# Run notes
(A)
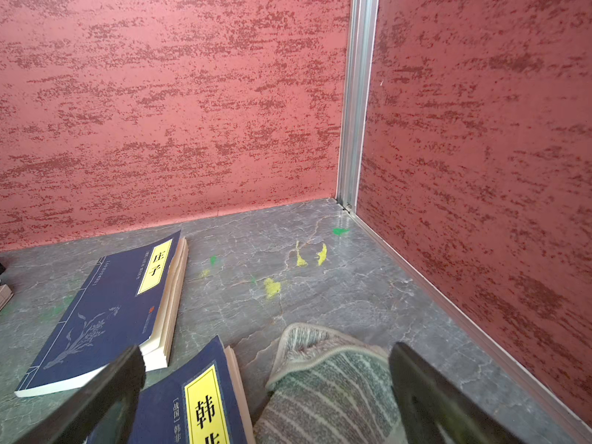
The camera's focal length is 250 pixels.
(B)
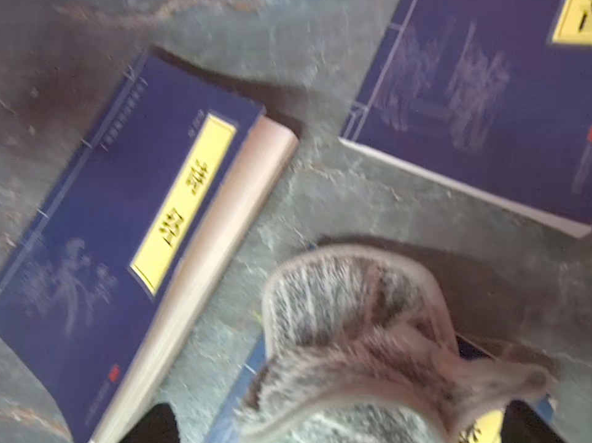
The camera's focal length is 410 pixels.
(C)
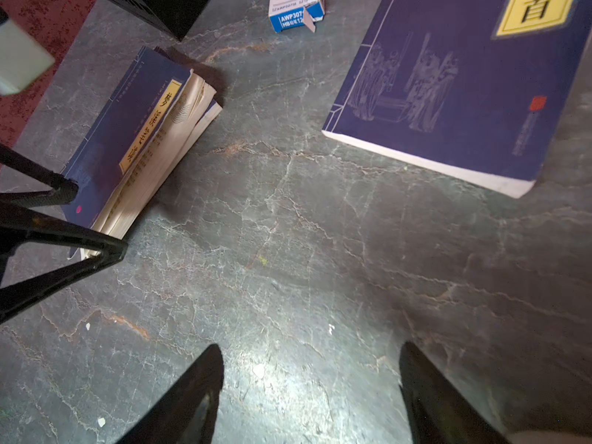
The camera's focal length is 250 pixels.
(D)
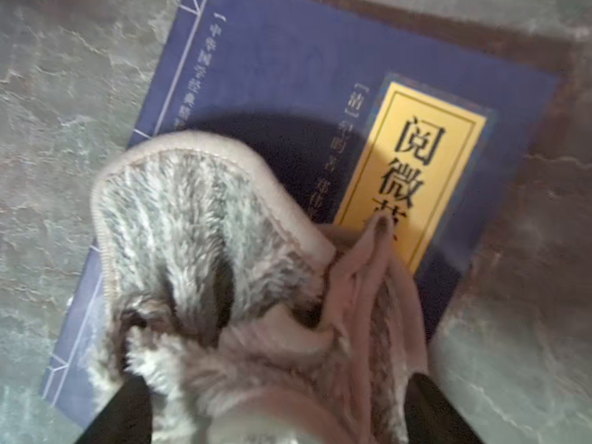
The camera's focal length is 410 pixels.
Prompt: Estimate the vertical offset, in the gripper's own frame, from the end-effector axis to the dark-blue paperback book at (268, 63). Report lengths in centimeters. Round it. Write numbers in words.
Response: five centimetres up

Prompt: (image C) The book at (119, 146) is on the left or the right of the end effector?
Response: left

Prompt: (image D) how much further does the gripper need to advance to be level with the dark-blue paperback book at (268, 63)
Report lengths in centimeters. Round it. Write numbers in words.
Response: nine centimetres

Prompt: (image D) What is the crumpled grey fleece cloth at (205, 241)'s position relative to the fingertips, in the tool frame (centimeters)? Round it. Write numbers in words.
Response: three centimetres to the left, zero centimetres up and five centimetres forward

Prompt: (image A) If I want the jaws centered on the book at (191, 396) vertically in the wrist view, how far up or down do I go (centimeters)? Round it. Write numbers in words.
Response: eleven centimetres down

